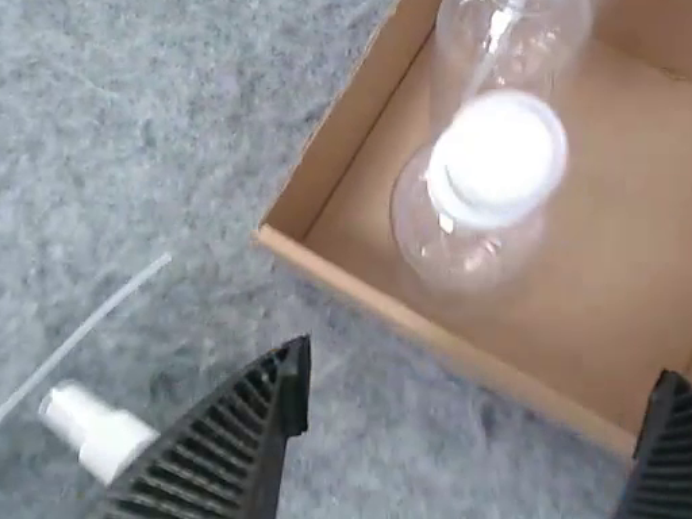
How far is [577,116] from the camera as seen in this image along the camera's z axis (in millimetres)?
255

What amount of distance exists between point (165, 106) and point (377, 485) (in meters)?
0.18

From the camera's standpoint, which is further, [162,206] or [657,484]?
[162,206]

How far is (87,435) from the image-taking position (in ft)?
0.74

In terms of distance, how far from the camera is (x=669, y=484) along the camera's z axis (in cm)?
8.7

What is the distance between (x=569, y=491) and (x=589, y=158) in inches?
5.15

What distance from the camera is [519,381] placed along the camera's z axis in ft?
0.60

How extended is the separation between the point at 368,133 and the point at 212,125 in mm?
67

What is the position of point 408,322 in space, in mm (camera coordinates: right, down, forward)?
(20, 20, 194)

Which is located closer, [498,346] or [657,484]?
[657,484]

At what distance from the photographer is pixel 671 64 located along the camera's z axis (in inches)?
10.41

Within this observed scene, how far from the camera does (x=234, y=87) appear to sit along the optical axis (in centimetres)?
27.4

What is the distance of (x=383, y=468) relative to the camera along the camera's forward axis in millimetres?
224

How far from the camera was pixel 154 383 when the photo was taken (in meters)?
0.24

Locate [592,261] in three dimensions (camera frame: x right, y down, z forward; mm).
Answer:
(98, 1, 237)

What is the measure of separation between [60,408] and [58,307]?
0.04 m

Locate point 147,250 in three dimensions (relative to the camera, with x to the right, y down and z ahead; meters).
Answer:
(-0.081, -0.004, 0.254)

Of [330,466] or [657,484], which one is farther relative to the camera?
[330,466]

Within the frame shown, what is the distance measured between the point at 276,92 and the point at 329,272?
0.11 m

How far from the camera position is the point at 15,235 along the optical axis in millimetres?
261

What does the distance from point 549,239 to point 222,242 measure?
0.440ft
